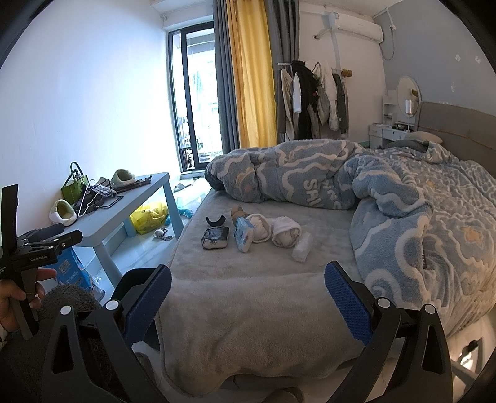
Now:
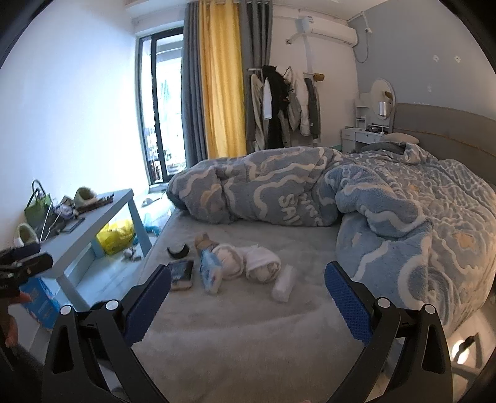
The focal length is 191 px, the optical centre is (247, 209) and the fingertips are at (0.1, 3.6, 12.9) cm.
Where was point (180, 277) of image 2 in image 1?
[218, 238]
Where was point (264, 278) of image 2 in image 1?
[287, 242]
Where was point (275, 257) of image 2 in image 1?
[297, 224]
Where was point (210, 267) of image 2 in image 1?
[244, 229]
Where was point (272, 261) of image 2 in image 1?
[294, 227]
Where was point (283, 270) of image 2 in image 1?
[303, 235]
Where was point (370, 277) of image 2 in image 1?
[374, 245]
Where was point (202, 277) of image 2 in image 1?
[236, 239]
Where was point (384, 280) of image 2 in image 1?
[385, 247]
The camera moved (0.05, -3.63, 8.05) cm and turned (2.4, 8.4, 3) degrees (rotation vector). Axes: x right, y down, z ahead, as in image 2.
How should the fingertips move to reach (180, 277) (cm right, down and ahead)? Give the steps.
Same point in image 1: (218, 238)
Lens distortion: too large to triangulate
Estimated depth ~ 30.6 cm
Right of the camera ~ -11.7 cm
Down from the camera ~ 12.1 cm
Offset = (right, down, depth) - fingertips = (-11.7, 12.1, 30.6) - (0.1, 3.6, 12.9) = (-11.8, 8.5, 17.7) cm
Between the fingers? no
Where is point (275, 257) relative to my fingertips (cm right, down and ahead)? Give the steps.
Same point in image 1: (297, 224)
Lens distortion: small
Corrected for the turn = (297, 224) rotated by (-2.4, -8.4, -3) degrees = (269, 230)
Disparity in y = 230 - 257 = -27 px
Pixels from centre = 230 - 209 = 21 px
Depth = (focal length * move down - pixels from centre * move ahead) / disparity = (191 * (-3.63) - 21 * 8.05) / (-27) = (-693.33 - 169.05) / (-27) = -862.38 / (-27) = 31.9 cm
Right of the camera ~ 4.8 cm
Down from the camera ~ 8.3 cm
Offset = (right, down, depth) - fingertips = (4.8, 8.3, 31.9) - (0.1, 3.6, 12.9) = (4.7, 4.7, 19.0) cm
Between the fingers? no
